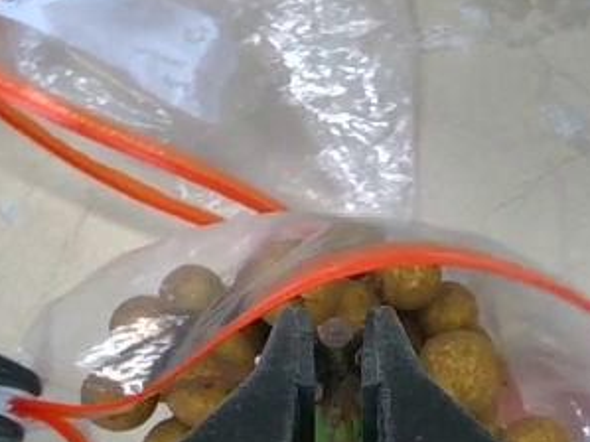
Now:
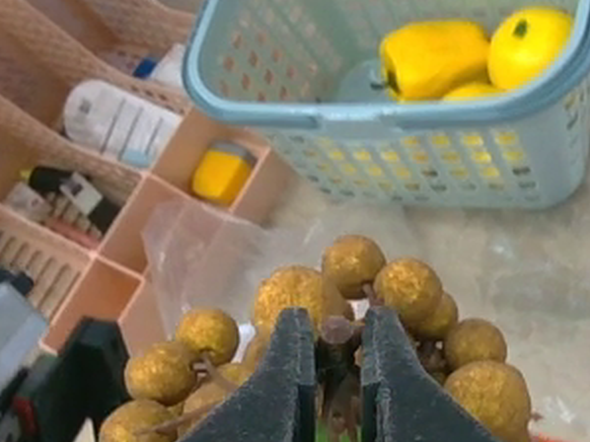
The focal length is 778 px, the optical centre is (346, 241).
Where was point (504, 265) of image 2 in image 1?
out of view
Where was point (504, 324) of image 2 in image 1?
out of view
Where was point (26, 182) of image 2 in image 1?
out of view
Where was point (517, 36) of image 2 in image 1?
out of view
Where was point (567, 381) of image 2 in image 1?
[571, 83]
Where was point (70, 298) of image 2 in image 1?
out of view
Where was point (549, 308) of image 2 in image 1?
out of view
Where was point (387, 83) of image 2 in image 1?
out of view
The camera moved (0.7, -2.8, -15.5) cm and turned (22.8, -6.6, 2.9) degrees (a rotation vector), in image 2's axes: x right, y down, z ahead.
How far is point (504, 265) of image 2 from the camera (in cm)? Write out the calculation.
In image 1: out of view, so can't triangulate
Estimated depth ~ 58.9 cm
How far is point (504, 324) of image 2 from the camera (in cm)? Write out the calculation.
In image 1: out of view, so can't triangulate
Estimated depth ~ 56.8 cm
